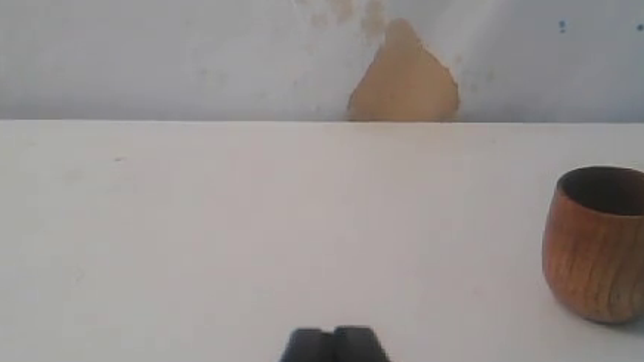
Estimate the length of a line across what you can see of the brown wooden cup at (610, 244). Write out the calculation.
Actual size ≈ 8.2 cm
Endpoints: (606, 324), (614, 167)
Size in pixels = √((614 − 606)² + (324 − 167)²) = 157 px
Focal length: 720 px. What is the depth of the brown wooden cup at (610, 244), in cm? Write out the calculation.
Distance from the camera = focal length × actual size ÷ size in pixels = 720 × 8.2 ÷ 157 = 37.6 cm
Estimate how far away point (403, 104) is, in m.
0.669
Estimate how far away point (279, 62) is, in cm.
65.9
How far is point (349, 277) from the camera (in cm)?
42.7
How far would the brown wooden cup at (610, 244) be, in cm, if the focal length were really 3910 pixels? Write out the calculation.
Distance from the camera = focal length × actual size ÷ size in pixels = 3910 × 8.2 ÷ 157 = 204.2 cm
